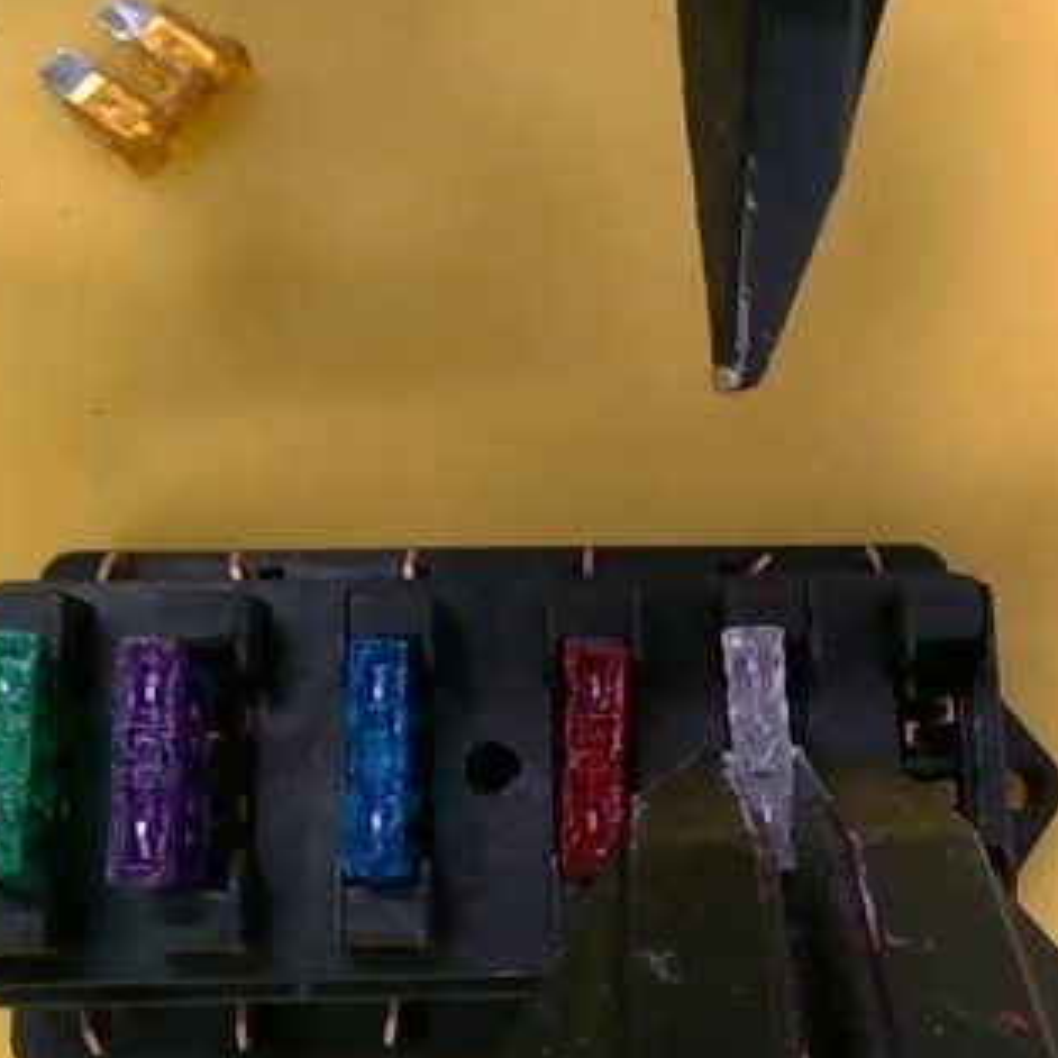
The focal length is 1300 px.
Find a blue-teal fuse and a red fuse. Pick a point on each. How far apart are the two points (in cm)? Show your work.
Blue-teal fuse: at (375, 662), depth ≈ 11.5 cm
Red fuse: at (594, 662), depth ≈ 11.6 cm
Difference across the image ≈ 1.9 cm
Depth difference = 11.6 - 11.5 = 0.1 cm
Straight-line distance = √(difference across the image² + depth difference²) = √(1.9² + 0.1²) = 1.9 cm
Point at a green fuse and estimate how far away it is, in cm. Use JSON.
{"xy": [11, 722], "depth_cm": 11.0}
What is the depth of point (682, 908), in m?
0.07
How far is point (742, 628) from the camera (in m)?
0.12
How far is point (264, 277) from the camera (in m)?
0.15
